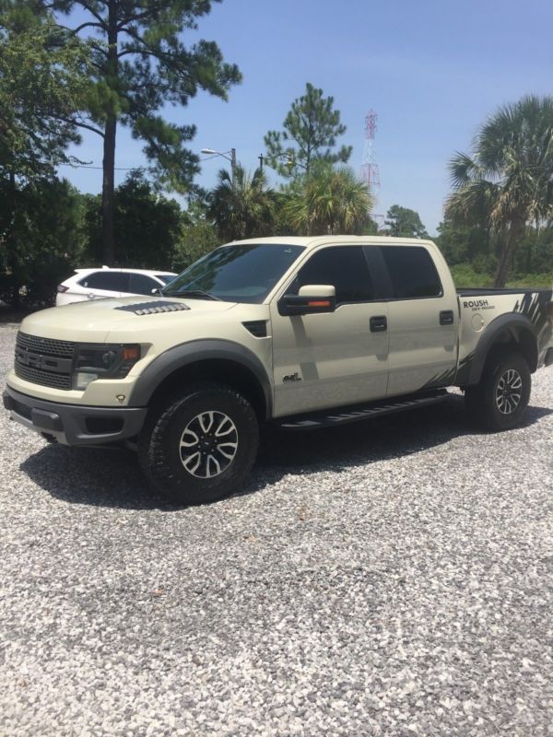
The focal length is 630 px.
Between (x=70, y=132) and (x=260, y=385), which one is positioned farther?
(x=70, y=132)

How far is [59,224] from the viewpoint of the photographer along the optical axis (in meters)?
18.6

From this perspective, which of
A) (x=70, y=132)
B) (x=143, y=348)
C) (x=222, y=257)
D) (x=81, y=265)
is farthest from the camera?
(x=81, y=265)

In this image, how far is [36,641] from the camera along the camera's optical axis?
9.02 ft

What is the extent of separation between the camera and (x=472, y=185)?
2106cm

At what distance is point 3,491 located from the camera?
4.44 m

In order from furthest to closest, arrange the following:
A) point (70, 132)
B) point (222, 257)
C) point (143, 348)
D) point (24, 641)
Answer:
1. point (70, 132)
2. point (222, 257)
3. point (143, 348)
4. point (24, 641)

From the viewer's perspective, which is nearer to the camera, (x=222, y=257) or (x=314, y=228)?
(x=222, y=257)

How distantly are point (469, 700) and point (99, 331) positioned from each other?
9.29 feet

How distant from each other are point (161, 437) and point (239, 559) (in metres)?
0.94

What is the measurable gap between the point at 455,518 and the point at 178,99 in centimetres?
1980

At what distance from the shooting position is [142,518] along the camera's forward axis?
13.2ft

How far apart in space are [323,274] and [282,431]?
127 cm

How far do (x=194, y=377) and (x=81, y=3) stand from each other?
778 inches

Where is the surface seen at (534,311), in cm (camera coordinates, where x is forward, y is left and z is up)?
(646, -265, 58)

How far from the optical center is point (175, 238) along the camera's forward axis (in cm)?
2320

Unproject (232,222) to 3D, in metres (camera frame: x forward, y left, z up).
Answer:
(23.12, 1.61, 5.37)

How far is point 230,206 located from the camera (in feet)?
76.5

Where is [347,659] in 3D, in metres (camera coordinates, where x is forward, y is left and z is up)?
(2.66, -0.30, -1.23)

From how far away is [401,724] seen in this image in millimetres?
2309

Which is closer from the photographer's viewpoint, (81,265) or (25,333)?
(25,333)

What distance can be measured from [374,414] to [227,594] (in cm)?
233

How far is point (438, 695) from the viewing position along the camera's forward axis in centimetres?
246
